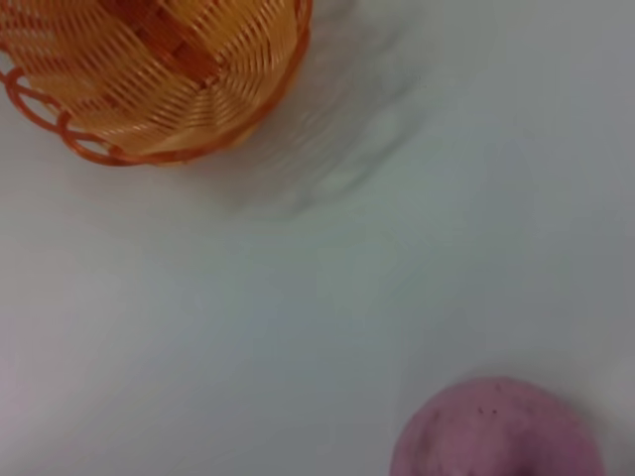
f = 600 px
camera range to the spot at (430,82) (centimeters):
31.9
the spot at (375,210) distance from lens (centimeters):
31.3
estimated depth of the spot at (595,171) (centimeters):
29.9
the spot at (452,300) depth from viewpoint (centimeters):
29.9
